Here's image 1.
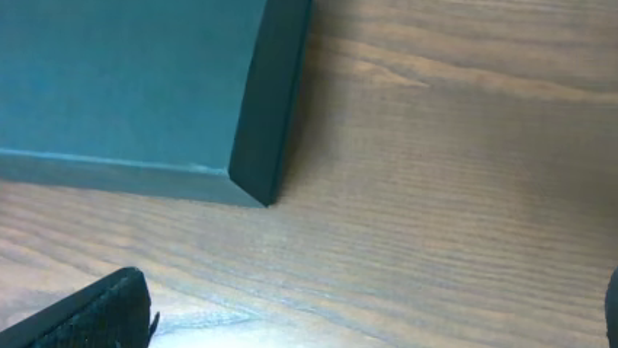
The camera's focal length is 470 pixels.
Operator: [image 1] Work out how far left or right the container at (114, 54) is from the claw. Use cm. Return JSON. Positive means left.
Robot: {"left_cm": 15.6}
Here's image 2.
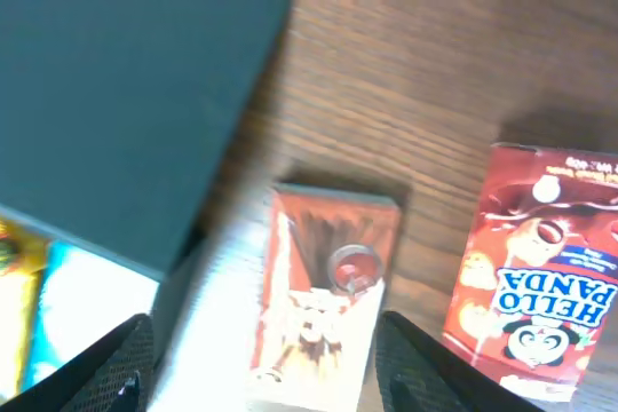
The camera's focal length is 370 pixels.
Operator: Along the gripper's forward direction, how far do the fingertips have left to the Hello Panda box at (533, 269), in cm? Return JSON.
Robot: {"result_cm": 9.2}
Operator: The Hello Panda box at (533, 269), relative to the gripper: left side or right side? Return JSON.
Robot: {"result": "right"}
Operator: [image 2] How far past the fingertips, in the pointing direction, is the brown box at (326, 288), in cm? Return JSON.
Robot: {"result_cm": 11.7}
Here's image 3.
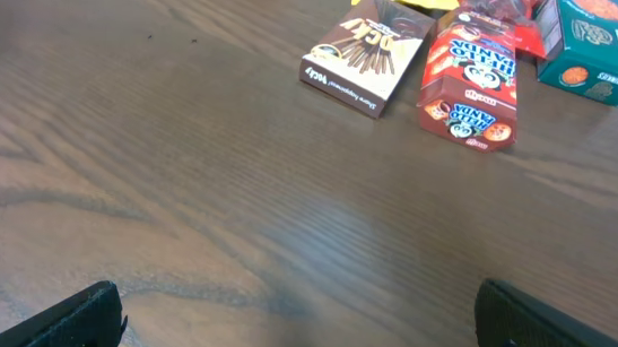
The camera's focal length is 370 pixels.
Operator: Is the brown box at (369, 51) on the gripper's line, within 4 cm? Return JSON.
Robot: {"result": false}
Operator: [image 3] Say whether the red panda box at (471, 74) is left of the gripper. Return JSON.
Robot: {"result": false}
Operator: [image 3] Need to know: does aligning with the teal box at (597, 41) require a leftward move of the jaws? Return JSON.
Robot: {"result": false}
